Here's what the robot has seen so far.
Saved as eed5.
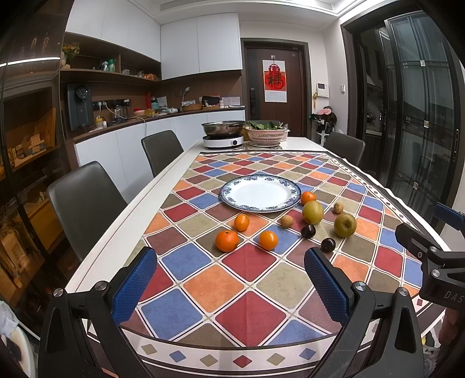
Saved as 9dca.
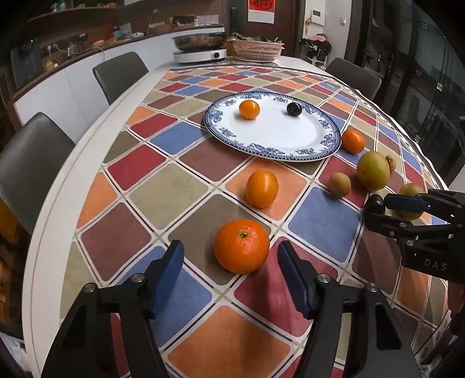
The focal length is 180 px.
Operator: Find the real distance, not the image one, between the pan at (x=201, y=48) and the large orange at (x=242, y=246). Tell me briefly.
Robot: Around 80.4 cm, point to point.
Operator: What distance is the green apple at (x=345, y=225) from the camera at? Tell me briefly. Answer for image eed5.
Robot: Somewhere near 28.8 cm.
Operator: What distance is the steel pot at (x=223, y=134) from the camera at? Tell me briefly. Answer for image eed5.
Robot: Roughly 98.0 cm from the viewpoint.
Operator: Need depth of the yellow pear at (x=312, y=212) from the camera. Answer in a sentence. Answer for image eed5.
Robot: It's roughly 33.1 cm from the lens.
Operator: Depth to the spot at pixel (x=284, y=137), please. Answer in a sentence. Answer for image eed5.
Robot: That's 117.8 cm.
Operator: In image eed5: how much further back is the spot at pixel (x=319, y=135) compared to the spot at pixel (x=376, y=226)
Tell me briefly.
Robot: Close to 183.2 cm.
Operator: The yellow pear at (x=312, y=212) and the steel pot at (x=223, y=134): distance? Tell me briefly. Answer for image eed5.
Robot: About 78.5 cm.
